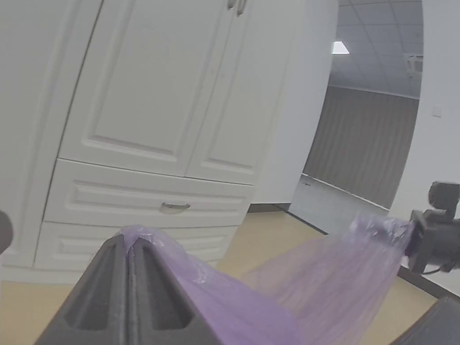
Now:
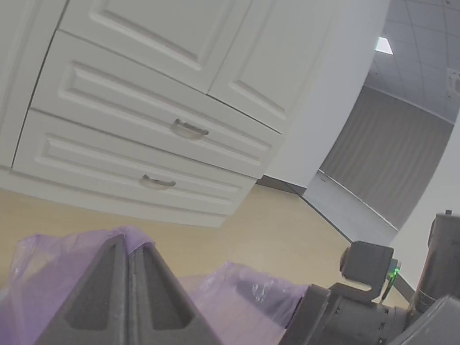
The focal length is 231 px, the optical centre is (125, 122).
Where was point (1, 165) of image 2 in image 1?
[24, 265]
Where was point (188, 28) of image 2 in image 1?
[162, 132]
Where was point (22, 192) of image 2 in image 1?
[43, 281]
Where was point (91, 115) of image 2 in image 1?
[94, 215]
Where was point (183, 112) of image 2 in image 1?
[166, 196]
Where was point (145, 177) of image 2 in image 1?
hidden
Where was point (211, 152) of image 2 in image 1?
[195, 217]
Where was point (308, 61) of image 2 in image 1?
[266, 121]
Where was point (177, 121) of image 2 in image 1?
[163, 204]
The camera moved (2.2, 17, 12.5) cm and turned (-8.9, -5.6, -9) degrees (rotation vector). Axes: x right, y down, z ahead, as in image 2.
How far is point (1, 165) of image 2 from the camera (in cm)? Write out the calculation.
In image 1: (24, 265)
Lens distortion: too large to triangulate
Depth by eye: about 54.4 cm
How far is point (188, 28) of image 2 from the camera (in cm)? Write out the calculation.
In image 1: (162, 132)
Lens distortion: too large to triangulate
Depth by eye: about 50.5 cm
